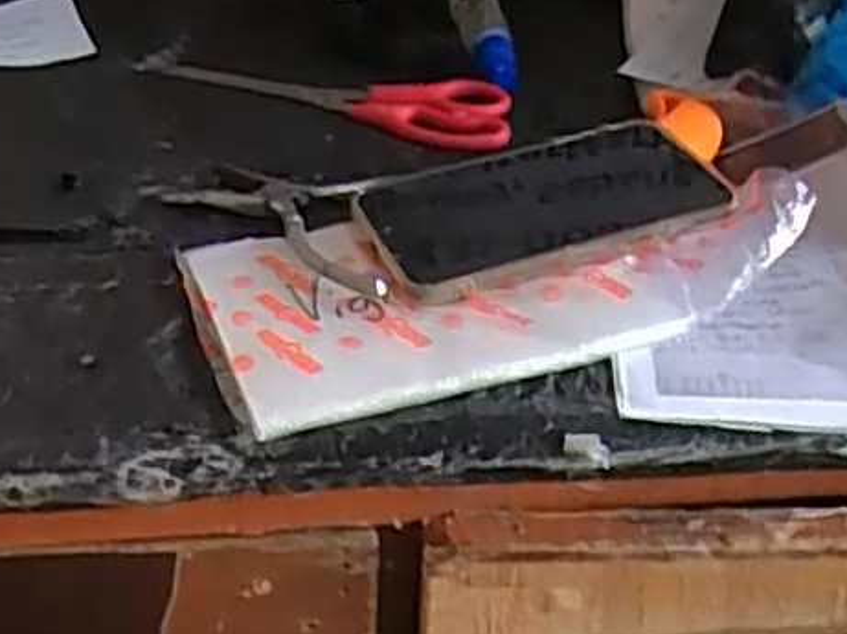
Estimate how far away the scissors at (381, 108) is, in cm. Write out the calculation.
Edge pixels: (142, 71), (508, 94)
Real span across the view ≈ 20.3 cm
Apparent span = sqrt((508 - 142)^2 + (94 - 71)^2) = 367 px
Focal length ≈ 1130 px
Depth = focal length * real span / apparent span = 1130 * 20.3 / 367 = 62.5 cm
